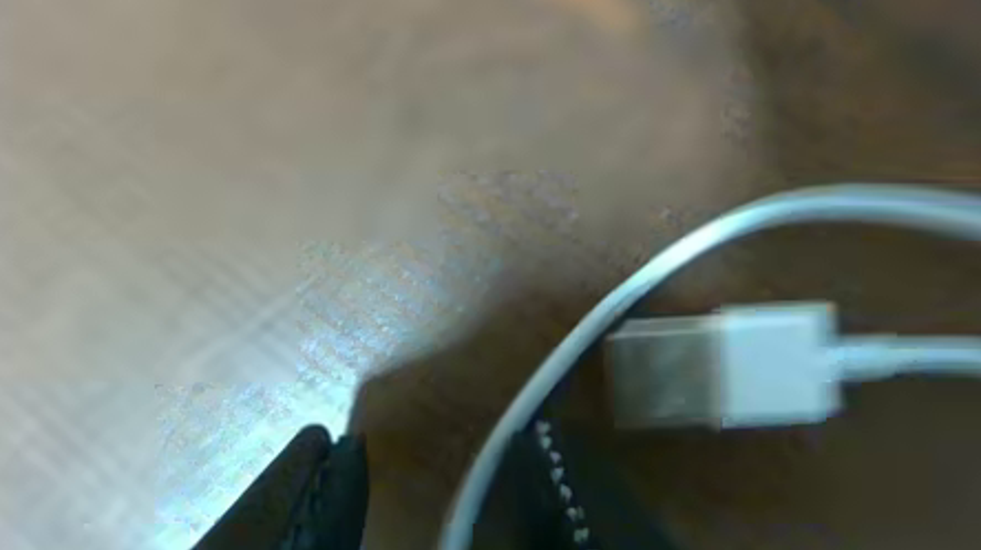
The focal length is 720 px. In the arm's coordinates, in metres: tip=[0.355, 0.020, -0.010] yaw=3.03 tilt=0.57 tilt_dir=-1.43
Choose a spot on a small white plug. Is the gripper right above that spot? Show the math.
Small white plug: pixel (734, 367)
Spot straight below the gripper: (440, 462)
Gap right in the image ≈ 0.040 m
Gap up in the image ≈ 0.015 m
Image right, in the arm's axes = (cos(yaw), sin(yaw)) = (cos(3.03), sin(3.03)) = (-0.994, 0.111)
Image up, in the arm's axes = (-sin(yaw), cos(yaw)) = (-0.111, -0.994)
Move = gap right · image right + gap up · image up = 0.040 · (-0.994, 0.111) + 0.015 · (-0.111, -0.994) = (-0.041, -0.010) m
New position = tip + move = (0.355, 0.020) + (-0.041, -0.010) = (0.314, 0.010) m
Length of the move = √((-0.041)² + (-0.010)²) = 0.042 m
Lined up (within 0.02 m)? 0.042 ≥ 0.02, so no
